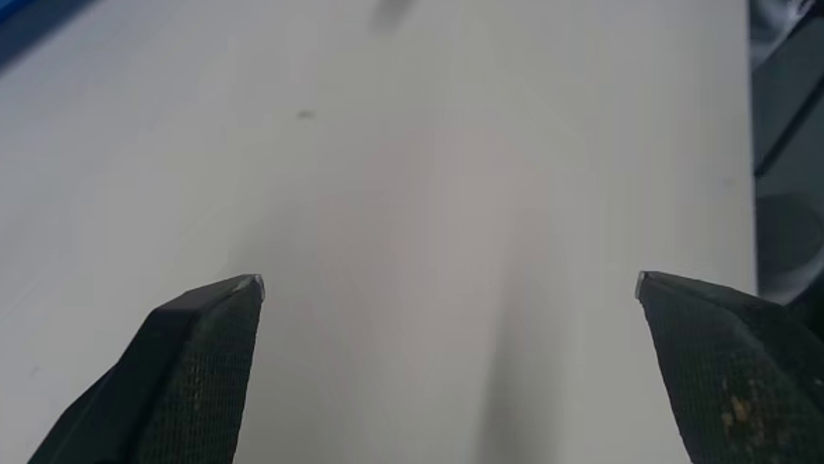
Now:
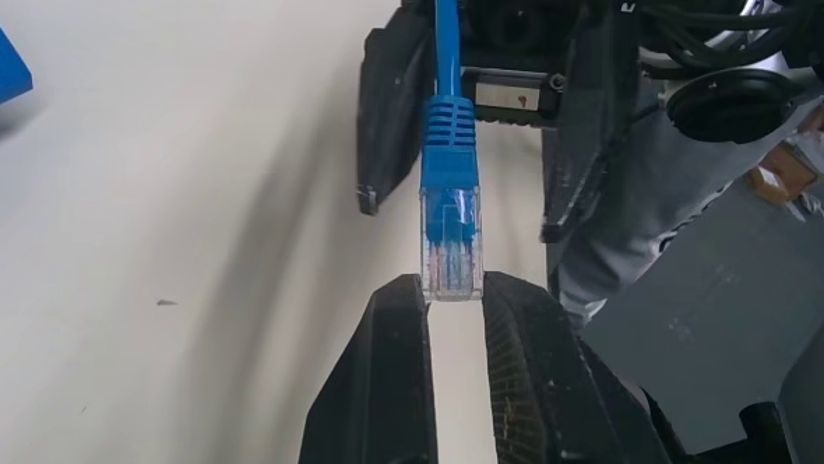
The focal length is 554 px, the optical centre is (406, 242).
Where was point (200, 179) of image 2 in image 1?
[322, 2]
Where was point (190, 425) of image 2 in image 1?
[327, 243]
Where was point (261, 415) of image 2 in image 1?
[400, 235]
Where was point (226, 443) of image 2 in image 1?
[365, 261]
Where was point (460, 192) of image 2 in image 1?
moved
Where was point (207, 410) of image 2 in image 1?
[343, 229]
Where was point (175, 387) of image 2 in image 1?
[310, 207]
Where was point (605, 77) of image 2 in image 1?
out of view
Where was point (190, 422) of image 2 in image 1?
[327, 240]
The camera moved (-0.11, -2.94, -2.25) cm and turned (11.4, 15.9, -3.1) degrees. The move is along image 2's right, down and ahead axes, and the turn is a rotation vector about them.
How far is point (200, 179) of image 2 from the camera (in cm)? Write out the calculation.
Match in image 1: (322, 2)
Lens distortion: small
Corrected for the turn = (322, 2) rotated by (-11.4, -15.9, 3.1) degrees = (175, 103)
Parallax in y = 103 - 179 = -76 px
Pixels from centre = 103 - 242 = -139 px
Depth = (focal length * move down - pixels from centre * move ahead) / parallax = (554 * (-2.94) - (-139) * (-2.25)) / (-76) = (-1628.76 - 312.75) / (-76) = -1941.51 / (-76) = 25.5 cm
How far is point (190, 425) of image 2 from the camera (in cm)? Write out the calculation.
Match in image 1: (327, 243)
Lens distortion: small
Corrected for the turn = (327, 243) rotated by (-11.4, -15.9, 3.1) degrees = (152, 351)
Parallax in y = 351 - 425 = -74 px
Pixels from centre = 351 - 242 = 109 px
Depth = (focal length * move down - pixels from centre * move ahead) / parallax = (554 * (-2.94) - 109 * (-2.25)) / (-74) = (-1628.76 - (-245.25)) / (-74) = -1383.51 / (-74) = 18.7 cm
